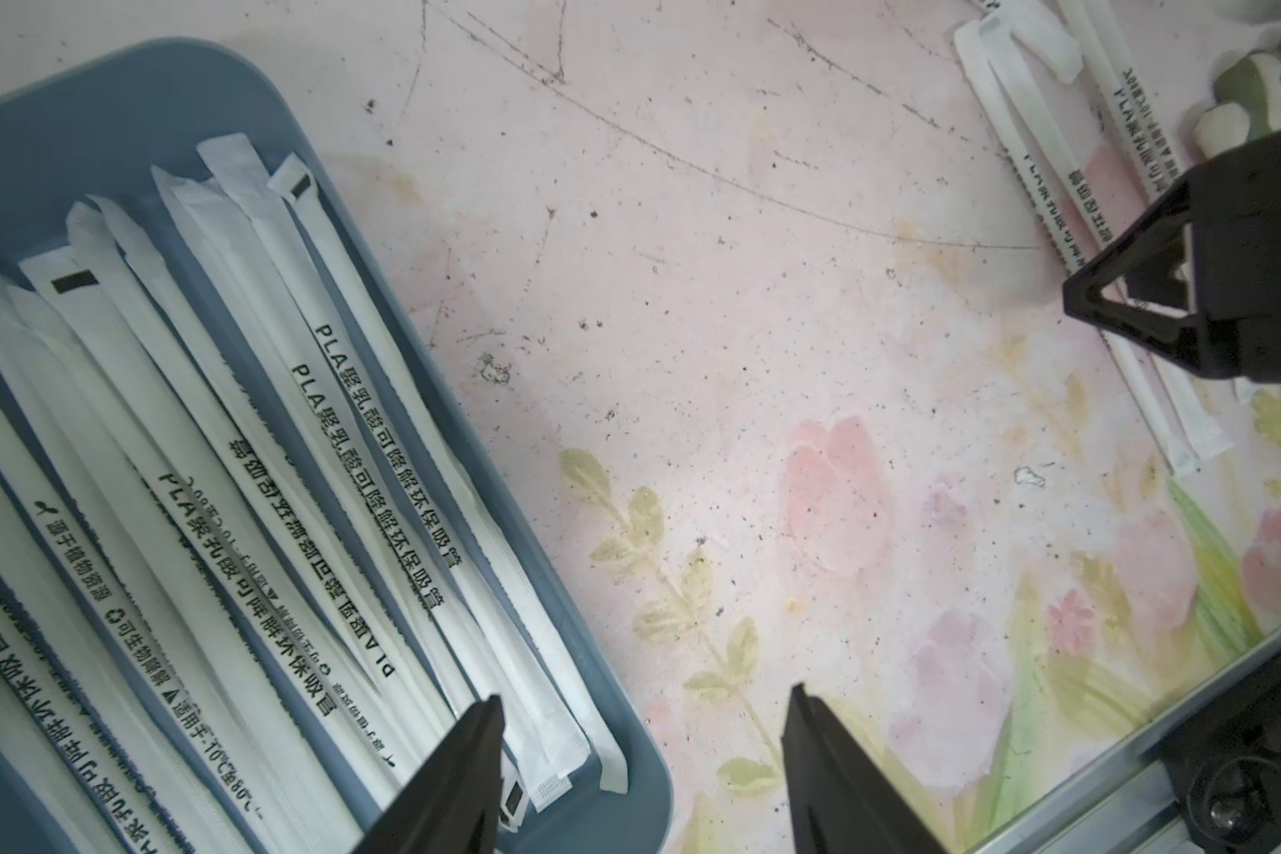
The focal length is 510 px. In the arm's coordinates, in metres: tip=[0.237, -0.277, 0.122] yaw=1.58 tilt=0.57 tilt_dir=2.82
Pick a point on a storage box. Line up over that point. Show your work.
Storage box: at (165, 95)
Going straight down, the gripper lands at: (595, 603)
Gap right in the image ≈ -0.130 m
Gap up in the image ≈ 0.150 m
Image right, in the arm's axes = (cos(yaw), sin(yaw)) = (cos(1.58), sin(1.58)) = (-0.009, 1.000)
Image up, in the arm's axes = (-sin(yaw), cos(yaw)) = (-1.000, -0.009)
Move = gap right × image right + gap up × image up = -0.130 × (-0.009, 1.000) + 0.150 × (-1.000, -0.009) = (-0.149, -0.131) m
Goal = tip + move = (0.237, -0.277) + (-0.149, -0.131) = (0.088, -0.408) m
Length of the move = √((-0.149)² + (-0.131)²) = 0.198 m
Lined up before moving (within 0.02 m)? 0.198 ≥ 0.02, so no
